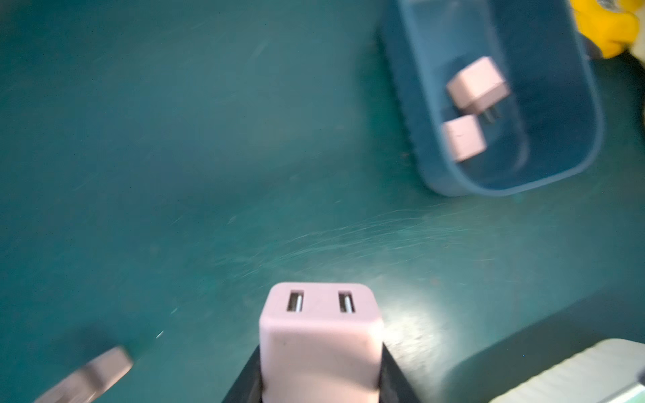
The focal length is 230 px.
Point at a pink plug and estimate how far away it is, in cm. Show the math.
Location: (319, 314)
Edges: (259, 342), (382, 342)
Apparent span = 382 - 259 = 123 px
Real span ~ 4.0 cm
Distance = focal length * real span / apparent span = 230 * 4.0 / 123 = 7.5 cm
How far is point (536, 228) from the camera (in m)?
0.263
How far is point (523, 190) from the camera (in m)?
0.199
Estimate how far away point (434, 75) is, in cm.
25.6
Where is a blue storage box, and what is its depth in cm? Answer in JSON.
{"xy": [411, 105], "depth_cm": 21.1}
